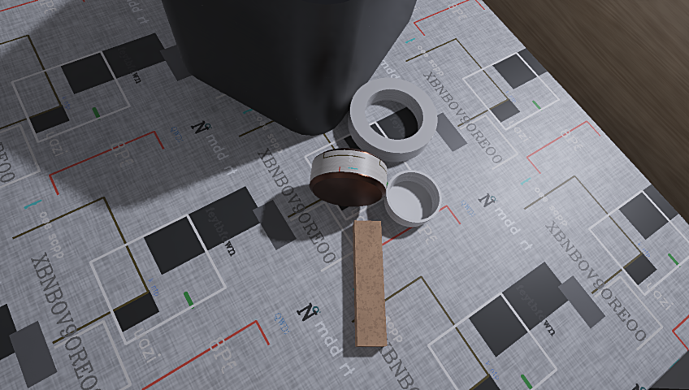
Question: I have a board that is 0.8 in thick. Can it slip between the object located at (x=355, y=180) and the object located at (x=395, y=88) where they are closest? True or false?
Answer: true

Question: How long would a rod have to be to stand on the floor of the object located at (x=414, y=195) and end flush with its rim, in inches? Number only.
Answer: 0.8

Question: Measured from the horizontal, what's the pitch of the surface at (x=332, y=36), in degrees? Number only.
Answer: 90

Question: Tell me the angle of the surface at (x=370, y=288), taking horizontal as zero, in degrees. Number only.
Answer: 0

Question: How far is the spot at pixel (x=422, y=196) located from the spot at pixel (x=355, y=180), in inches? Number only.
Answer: 4.7

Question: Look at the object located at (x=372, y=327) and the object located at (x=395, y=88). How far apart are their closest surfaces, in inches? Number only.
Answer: 3.4

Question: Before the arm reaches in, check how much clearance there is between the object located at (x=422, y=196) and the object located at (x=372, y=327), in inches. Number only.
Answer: 0.6

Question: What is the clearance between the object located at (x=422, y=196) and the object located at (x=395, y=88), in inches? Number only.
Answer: 0.9

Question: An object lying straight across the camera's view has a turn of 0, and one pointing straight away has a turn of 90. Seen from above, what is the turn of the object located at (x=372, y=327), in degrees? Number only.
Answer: 89

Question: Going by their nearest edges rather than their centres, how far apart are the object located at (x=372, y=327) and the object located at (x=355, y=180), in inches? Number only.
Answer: 0.7

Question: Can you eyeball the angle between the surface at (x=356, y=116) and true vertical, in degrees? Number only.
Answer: 89

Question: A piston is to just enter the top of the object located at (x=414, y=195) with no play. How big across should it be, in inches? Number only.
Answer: 2.4

